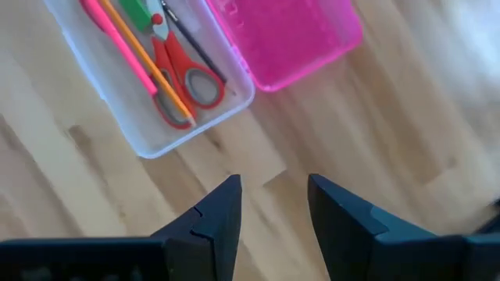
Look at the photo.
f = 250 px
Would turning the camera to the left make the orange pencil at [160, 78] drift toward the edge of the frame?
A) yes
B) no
B)
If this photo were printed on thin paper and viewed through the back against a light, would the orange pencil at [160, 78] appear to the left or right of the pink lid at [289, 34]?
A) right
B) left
A)
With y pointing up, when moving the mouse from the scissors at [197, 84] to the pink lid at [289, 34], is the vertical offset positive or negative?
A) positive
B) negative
A)
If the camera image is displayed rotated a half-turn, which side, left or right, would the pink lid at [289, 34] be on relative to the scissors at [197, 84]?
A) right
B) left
B)
